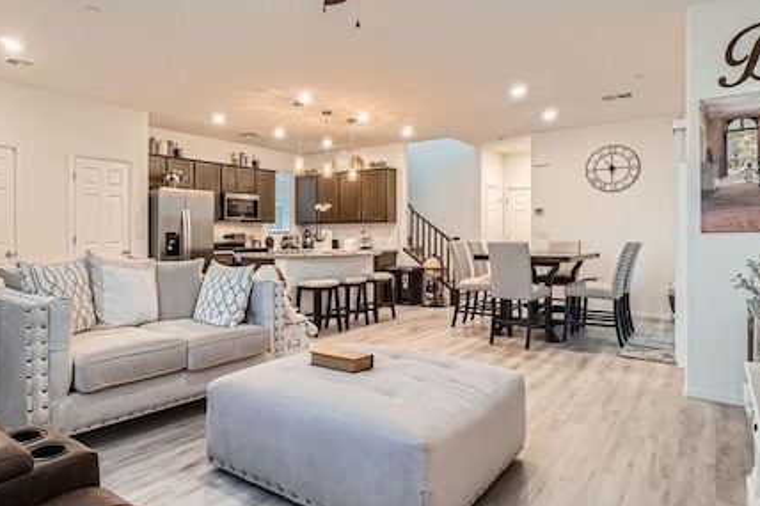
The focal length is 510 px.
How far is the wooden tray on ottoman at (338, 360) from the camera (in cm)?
248.3
